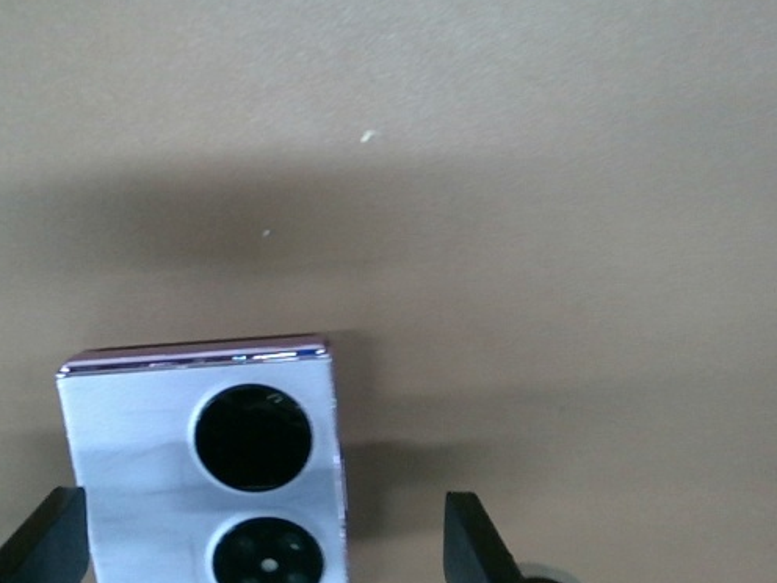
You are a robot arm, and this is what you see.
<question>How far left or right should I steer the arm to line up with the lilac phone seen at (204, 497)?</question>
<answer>1.7 centimetres to the left</answer>
